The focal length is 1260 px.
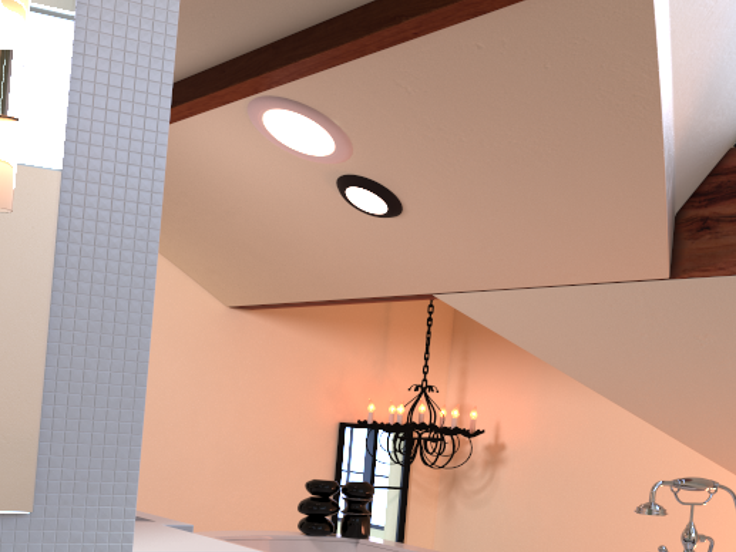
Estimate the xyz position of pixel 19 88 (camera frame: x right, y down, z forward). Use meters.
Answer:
(-0.46, -0.25, 1.65)

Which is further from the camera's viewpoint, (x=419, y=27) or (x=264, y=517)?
(x=264, y=517)

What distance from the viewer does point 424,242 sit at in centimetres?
432

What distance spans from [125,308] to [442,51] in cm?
168

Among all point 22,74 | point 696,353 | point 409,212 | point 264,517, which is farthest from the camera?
point 264,517

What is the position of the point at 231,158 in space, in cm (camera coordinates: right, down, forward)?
(-48, -41, 443)

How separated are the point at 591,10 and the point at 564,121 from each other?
47cm

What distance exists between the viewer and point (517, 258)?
4.10 meters

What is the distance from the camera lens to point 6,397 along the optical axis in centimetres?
168

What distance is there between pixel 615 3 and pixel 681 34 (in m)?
0.39

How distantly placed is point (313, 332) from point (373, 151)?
91.5 inches

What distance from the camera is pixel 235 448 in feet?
19.2

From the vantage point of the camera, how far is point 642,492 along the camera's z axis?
5477 mm

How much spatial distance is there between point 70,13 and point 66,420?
574 mm

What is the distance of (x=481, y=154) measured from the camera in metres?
3.67

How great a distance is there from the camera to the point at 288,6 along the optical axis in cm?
339

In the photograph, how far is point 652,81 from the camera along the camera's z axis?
305 cm

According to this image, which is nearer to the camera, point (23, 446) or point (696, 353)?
point (23, 446)

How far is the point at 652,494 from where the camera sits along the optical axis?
2.86m

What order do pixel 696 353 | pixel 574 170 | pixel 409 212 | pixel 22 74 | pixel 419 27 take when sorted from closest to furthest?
pixel 22 74
pixel 419 27
pixel 574 170
pixel 696 353
pixel 409 212

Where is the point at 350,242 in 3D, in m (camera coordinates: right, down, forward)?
(-0.06, -0.12, 4.60)

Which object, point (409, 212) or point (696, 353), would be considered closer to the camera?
point (696, 353)

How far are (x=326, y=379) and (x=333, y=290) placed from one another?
3.92ft
